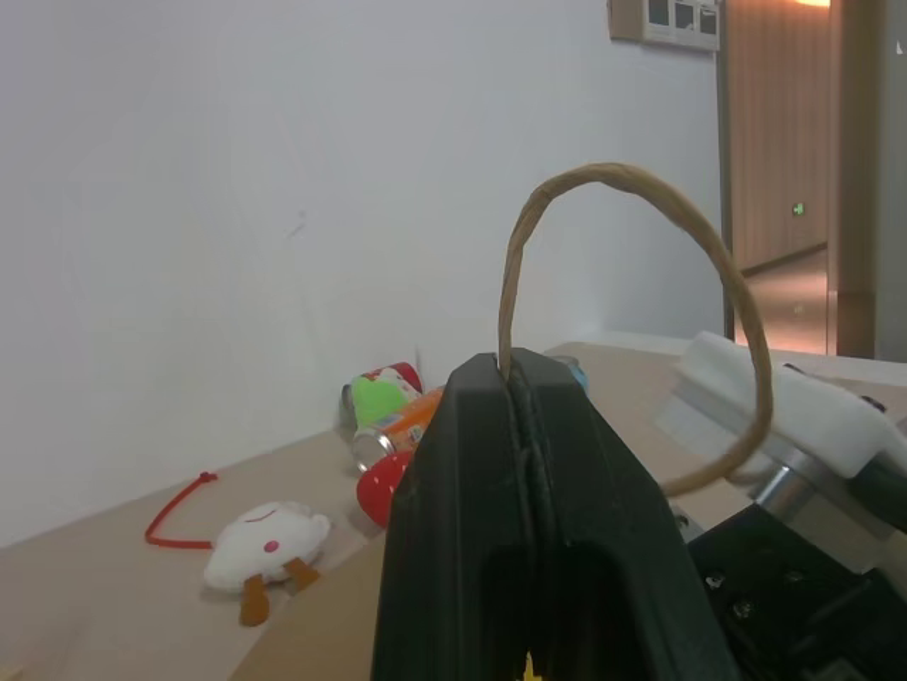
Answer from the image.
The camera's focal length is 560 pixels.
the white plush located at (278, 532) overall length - 3 in
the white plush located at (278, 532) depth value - 16 in
